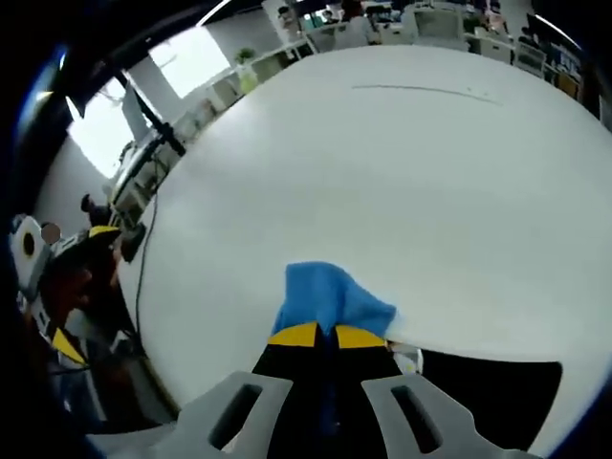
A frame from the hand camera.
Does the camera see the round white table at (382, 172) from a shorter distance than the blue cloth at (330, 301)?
no
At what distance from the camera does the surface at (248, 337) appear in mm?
~148 millimeters
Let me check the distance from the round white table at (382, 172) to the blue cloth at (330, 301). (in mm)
~139 millimeters
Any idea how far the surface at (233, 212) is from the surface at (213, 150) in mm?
~249 millimeters
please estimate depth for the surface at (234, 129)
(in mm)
~400 millimeters
